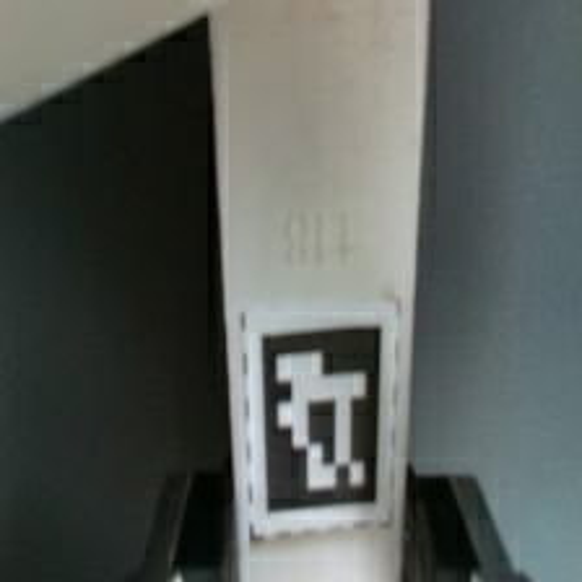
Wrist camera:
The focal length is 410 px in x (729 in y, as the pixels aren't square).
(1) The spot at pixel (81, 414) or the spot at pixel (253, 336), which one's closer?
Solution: the spot at pixel (253, 336)
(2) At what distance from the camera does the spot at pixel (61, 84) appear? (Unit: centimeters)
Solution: 8.6 centimetres
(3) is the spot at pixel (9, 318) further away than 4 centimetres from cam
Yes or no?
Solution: yes
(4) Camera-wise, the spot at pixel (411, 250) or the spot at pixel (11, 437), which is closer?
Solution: the spot at pixel (411, 250)
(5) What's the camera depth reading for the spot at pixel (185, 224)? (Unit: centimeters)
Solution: 9.4 centimetres
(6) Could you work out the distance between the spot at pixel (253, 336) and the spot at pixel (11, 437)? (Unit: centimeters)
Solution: 7.8 centimetres
